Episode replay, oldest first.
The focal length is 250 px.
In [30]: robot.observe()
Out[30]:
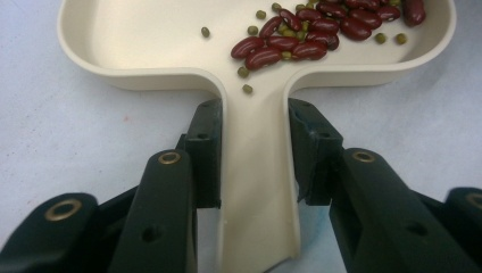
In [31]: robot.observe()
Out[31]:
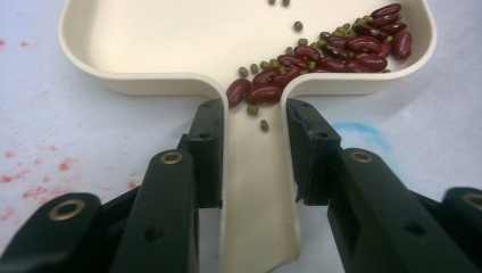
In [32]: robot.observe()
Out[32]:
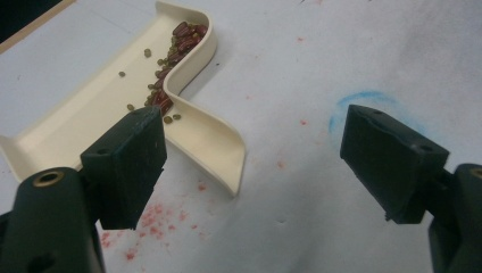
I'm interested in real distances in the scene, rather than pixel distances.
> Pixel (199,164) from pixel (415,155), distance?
around 93 millimeters
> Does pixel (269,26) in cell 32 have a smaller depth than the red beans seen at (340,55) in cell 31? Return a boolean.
false
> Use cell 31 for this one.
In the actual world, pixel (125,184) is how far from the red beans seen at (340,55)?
around 113 millimeters
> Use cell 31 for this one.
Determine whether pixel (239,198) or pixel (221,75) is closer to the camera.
pixel (239,198)
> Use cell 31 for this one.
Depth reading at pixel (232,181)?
around 99 millimeters
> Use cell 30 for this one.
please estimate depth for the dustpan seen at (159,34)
around 123 millimeters
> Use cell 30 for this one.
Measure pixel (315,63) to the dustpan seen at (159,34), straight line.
around 77 millimeters
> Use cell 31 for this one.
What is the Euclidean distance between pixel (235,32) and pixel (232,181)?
around 79 millimeters
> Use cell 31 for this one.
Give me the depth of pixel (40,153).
around 113 millimeters
